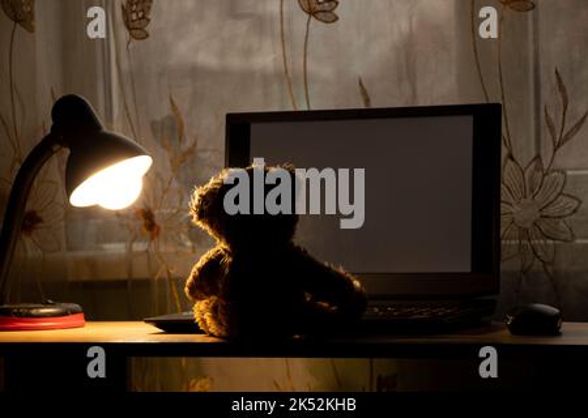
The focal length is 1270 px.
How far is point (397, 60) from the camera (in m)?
2.02
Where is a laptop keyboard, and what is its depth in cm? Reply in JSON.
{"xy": [424, 311], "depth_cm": 171.1}
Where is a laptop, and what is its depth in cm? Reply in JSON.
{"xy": [401, 205], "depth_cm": 183.2}
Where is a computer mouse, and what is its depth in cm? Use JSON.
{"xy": [533, 320], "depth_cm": 164.4}
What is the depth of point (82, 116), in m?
1.75
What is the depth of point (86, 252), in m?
2.12
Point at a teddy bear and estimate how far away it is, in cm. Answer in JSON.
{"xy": [264, 274], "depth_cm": 158.4}
